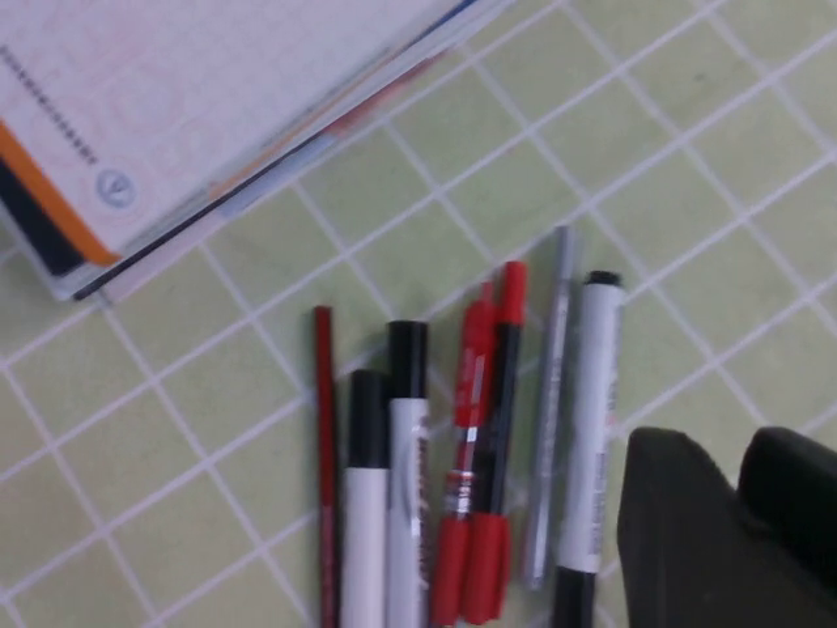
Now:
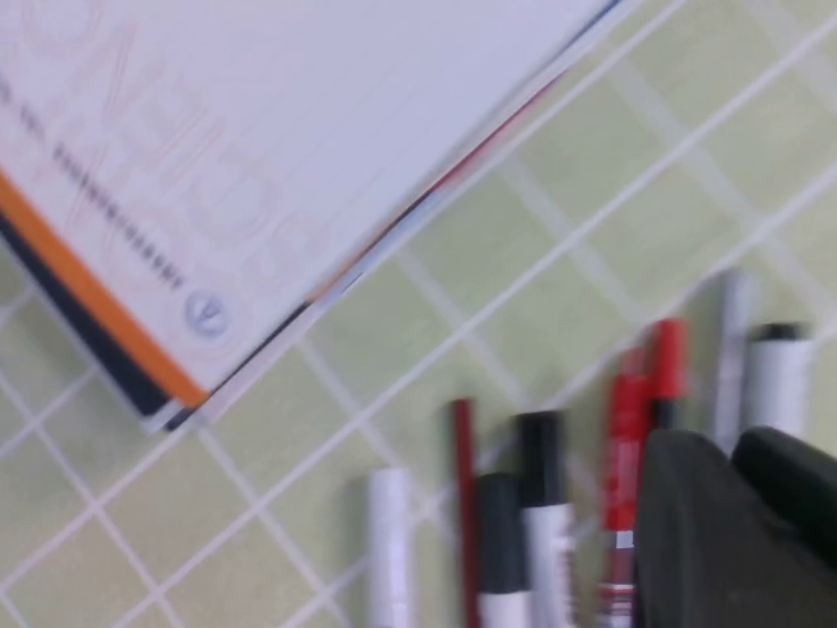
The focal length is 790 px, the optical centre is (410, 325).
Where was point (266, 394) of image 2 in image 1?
[168, 287]
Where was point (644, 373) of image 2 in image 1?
[493, 302]
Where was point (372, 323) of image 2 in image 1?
[270, 237]
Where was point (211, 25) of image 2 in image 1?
out of view
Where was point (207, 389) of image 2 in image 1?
[111, 250]
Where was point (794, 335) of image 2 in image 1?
[613, 281]
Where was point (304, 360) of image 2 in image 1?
[206, 262]
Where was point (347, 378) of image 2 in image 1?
[242, 282]
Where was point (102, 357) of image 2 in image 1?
[25, 222]
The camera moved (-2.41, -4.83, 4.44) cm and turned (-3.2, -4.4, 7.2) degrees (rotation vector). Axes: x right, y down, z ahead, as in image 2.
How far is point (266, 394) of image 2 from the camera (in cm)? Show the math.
In image 1: (168, 287)
Lens distortion: small
Without the rotation = (168, 287) rotated by (3.2, 4.4, -7.2) degrees = (227, 270)
Disparity in y = 270 - 394 = -124 px
Pixels from centre = 270 - 325 = -55 px
Depth = (focal length · move down - pixels from centre · move ahead) / disparity = (790 · (-4.83) - (-55) · 4.44) / (-124) = (-3815.7 - (-244.2)) / (-124) = -3571.5 / (-124) = 28.8 cm
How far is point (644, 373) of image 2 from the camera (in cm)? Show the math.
In image 1: (493, 302)
Lens distortion: small
Without the rotation = (493, 302) rotated by (3.2, 4.4, -7.2) degrees = (549, 243)
Disparity in y = 243 - 373 = -130 px
Pixels from centre = 243 - 325 = -82 px
Depth = (focal length · move down - pixels from centre · move ahead) / disparity = (790 · (-4.83) - (-82) · 4.44) / (-130) = (-3815.7 - (-364.08)) / (-130) = -3451.62 / (-130) = 26.6 cm
